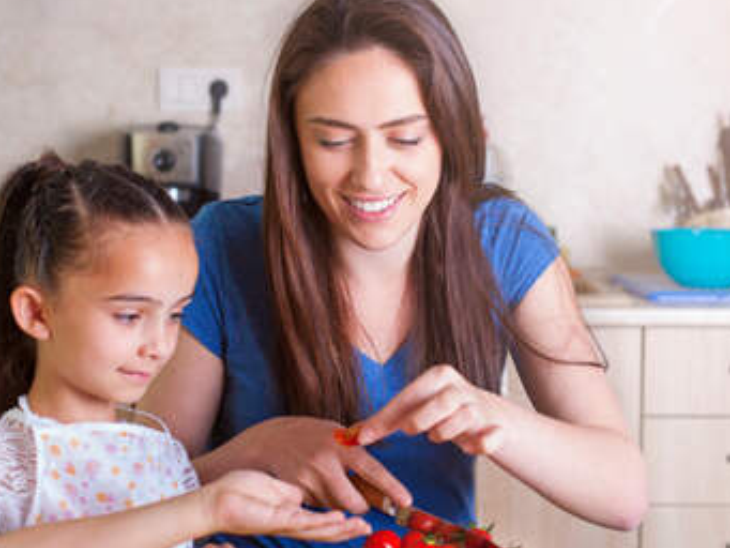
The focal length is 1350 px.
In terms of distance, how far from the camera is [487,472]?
111 inches

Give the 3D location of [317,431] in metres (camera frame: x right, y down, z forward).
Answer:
(-0.05, 0.16, 1.38)

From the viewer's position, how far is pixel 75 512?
1366mm

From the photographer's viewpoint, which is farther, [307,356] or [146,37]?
[146,37]

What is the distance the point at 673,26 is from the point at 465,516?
2037 millimetres

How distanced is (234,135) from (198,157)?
0.21m

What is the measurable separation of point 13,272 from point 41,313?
75 mm

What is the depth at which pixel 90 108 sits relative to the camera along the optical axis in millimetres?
3322

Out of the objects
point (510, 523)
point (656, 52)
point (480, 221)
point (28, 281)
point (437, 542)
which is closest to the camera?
point (437, 542)

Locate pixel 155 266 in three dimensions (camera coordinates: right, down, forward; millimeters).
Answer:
(-216, -8, 1381)

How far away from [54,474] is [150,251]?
25cm

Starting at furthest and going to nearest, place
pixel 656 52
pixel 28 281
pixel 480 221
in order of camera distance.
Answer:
pixel 656 52, pixel 480 221, pixel 28 281

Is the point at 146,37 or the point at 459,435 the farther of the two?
the point at 146,37

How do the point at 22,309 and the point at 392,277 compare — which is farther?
the point at 392,277

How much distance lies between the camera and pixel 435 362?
1643 mm

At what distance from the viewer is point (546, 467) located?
1391mm

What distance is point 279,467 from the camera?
1385 mm

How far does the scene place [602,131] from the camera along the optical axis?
133 inches

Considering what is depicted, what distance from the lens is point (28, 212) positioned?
4.73 feet

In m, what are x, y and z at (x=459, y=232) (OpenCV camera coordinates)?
(0.11, -0.05, 1.64)

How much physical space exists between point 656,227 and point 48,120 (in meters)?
1.53

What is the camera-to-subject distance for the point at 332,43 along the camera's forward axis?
154cm

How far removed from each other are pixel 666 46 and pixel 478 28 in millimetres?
463
